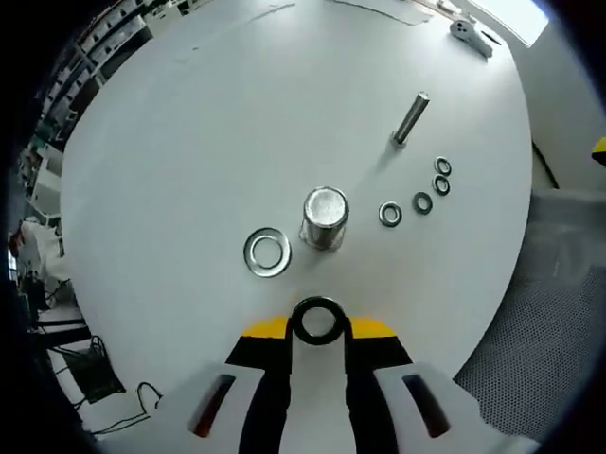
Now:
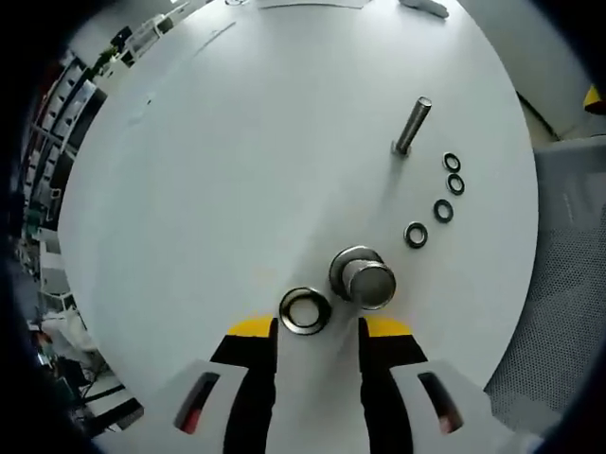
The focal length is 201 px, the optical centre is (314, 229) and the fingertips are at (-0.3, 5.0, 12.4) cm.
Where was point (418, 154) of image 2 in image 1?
[413, 150]
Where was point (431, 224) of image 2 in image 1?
[407, 210]
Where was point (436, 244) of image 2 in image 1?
[407, 228]
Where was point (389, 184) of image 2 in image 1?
[379, 165]
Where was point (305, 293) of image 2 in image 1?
[272, 234]
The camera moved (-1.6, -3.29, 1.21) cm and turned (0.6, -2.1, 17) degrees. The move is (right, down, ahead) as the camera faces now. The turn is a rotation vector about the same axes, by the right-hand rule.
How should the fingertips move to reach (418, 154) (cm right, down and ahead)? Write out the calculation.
In image 1: (413, 150)
Lens distortion: too large to triangulate
Depth by eye ≈ 14.6 cm
Right of the camera ≈ 8.9 cm
Down from the camera ≈ -6.4 cm
From the fingertips = (right, down, depth) - fingertips = (8.9, -6.4, 14.6) - (-0.3, 5.0, 12.4) = (9.2, -11.4, 2.2) cm
Between the fingers? no
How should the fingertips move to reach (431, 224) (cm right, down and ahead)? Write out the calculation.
In image 1: (407, 210)
Lens distortion: too large to triangulate
Depth by eye ≈ 13.7 cm
Right of the camera ≈ 9.0 cm
Down from the camera ≈ -0.4 cm
From the fingertips = (right, down, depth) - fingertips = (9.0, -0.4, 13.7) - (-0.3, 5.0, 12.4) = (9.3, -5.4, 1.3) cm
Between the fingers? no
